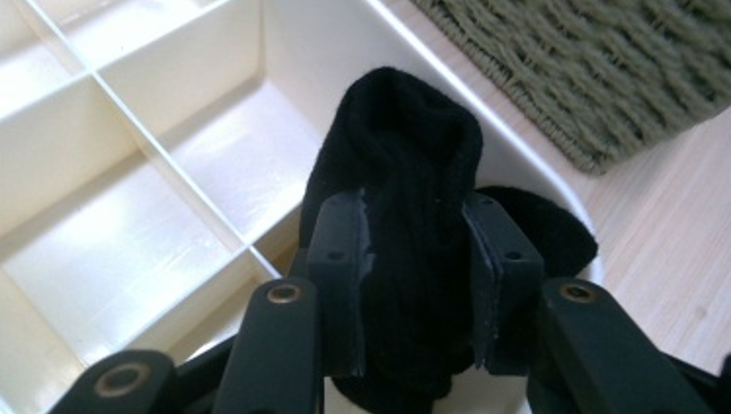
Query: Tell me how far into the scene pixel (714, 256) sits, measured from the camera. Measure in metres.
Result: 0.20 m.
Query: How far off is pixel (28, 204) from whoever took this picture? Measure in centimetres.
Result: 13 cm.
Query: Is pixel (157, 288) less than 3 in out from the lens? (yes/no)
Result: No.
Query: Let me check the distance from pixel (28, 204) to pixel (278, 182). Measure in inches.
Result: 3 in.
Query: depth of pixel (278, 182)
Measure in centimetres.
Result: 16 cm.
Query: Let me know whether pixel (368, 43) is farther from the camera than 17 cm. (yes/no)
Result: No.
